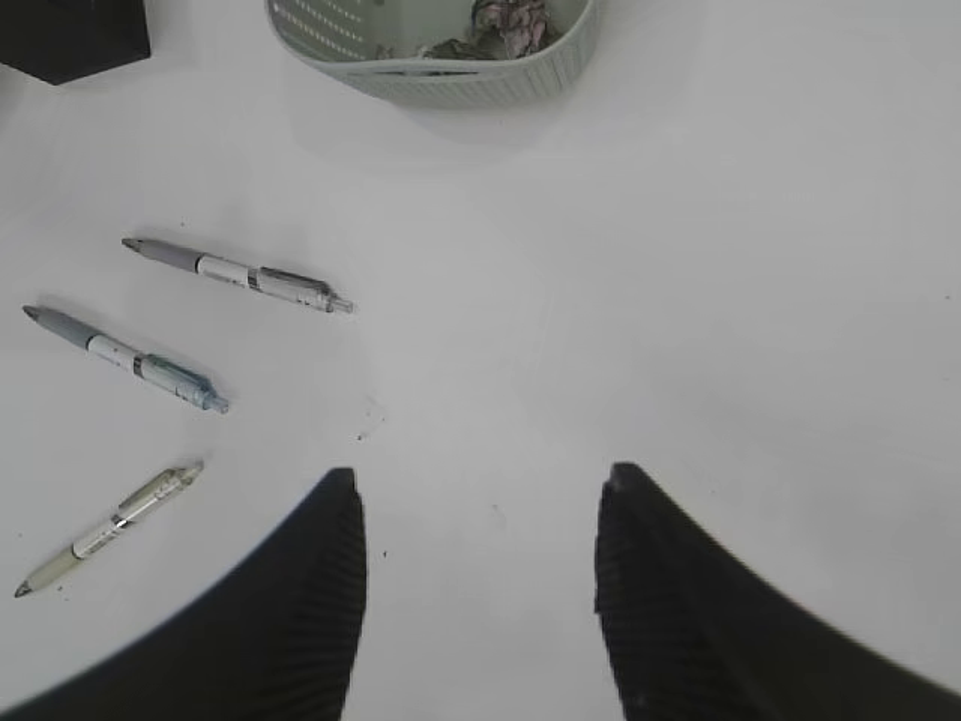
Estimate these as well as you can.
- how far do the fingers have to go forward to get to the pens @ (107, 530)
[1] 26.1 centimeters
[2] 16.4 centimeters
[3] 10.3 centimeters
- 1
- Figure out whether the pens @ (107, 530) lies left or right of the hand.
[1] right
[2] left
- 2
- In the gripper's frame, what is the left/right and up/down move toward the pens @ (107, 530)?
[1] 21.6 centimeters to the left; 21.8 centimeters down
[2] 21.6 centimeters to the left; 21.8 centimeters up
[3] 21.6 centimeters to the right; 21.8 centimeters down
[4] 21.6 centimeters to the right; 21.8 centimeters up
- 1
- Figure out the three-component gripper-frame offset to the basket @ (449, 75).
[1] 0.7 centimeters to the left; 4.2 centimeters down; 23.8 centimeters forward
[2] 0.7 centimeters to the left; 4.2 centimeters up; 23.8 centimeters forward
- 2
